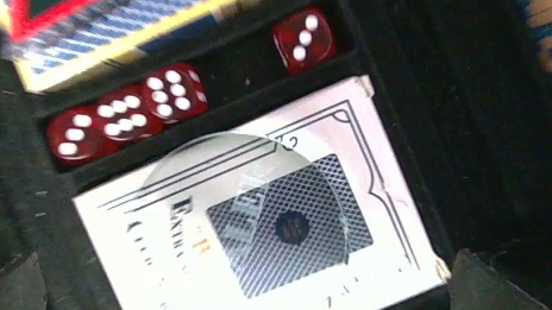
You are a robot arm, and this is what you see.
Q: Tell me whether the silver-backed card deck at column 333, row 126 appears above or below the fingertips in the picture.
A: above
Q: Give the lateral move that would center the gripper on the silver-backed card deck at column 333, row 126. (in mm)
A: 24 millimeters to the right
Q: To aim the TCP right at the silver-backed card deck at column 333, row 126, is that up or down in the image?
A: up
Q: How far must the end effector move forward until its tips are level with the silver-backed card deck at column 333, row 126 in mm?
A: 45 millimeters
